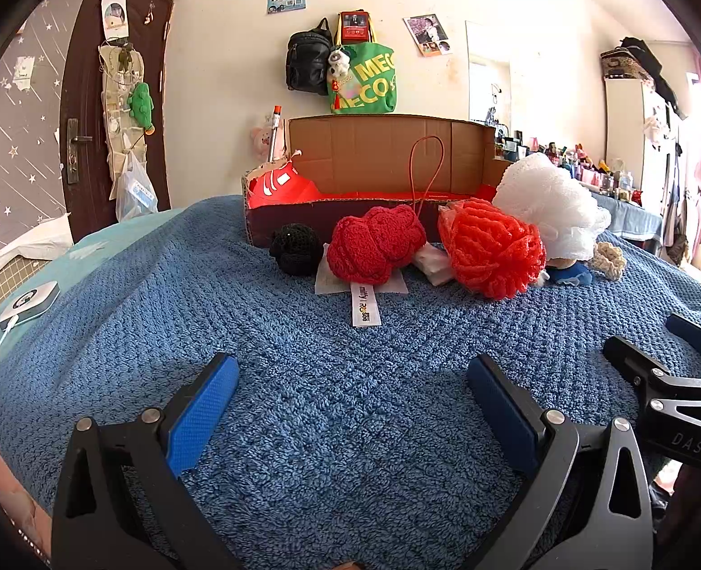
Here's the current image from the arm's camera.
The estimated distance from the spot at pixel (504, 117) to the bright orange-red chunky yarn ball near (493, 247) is 1.675m.
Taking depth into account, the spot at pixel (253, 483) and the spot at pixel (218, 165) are 1.576m apart.
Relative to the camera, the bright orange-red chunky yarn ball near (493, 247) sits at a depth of 0.136m.
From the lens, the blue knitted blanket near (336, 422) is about 0.086m away.
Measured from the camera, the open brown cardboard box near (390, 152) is 0.430m away.
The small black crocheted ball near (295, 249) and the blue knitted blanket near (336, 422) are 0.115m apart.
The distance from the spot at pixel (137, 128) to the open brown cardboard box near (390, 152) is 1.268m.
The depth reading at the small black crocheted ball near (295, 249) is 0.173m.
